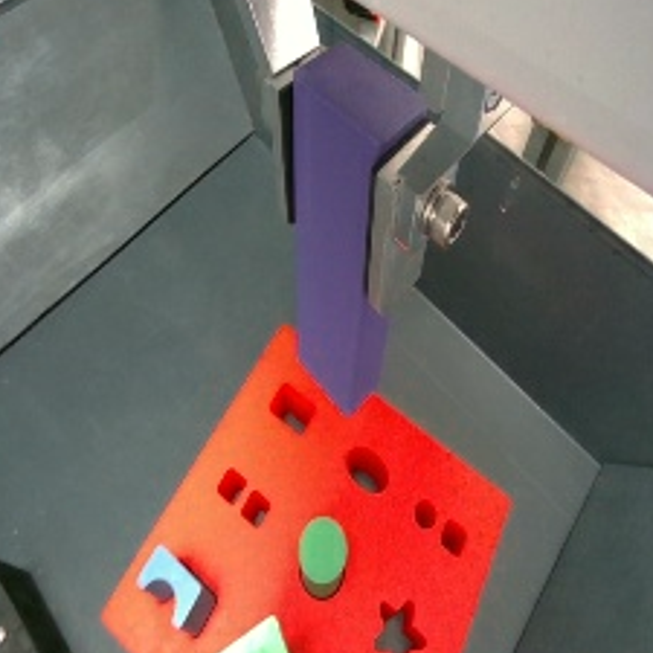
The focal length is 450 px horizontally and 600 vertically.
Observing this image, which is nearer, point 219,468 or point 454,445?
point 219,468

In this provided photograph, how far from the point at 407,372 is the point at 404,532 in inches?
5.57

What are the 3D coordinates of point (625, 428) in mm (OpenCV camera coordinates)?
(264, 67, 396)

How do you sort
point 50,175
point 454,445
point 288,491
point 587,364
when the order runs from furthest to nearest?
point 50,175, point 454,445, point 587,364, point 288,491

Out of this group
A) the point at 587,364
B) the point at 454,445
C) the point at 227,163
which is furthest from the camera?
the point at 227,163

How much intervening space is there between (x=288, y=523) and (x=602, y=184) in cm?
98.8

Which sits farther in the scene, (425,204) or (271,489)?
(271,489)

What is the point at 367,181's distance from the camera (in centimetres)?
13.0

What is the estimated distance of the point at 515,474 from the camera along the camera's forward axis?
42.8 centimetres

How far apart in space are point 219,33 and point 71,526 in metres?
0.455

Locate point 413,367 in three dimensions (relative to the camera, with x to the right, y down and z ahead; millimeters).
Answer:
(90, 32, 470)

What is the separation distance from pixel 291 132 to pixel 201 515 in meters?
0.278

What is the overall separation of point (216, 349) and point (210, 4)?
0.335m

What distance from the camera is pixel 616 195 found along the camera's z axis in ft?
3.262

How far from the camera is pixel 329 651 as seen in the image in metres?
0.324

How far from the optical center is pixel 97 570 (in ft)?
1.272

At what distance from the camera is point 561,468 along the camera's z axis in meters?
0.432

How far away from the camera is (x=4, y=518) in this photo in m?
0.402

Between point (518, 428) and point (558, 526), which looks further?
point (518, 428)

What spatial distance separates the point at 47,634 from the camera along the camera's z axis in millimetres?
347

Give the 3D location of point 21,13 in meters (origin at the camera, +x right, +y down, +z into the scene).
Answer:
(-0.314, -0.243, 0.462)

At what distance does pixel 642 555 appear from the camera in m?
0.356

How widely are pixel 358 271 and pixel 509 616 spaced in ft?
1.103
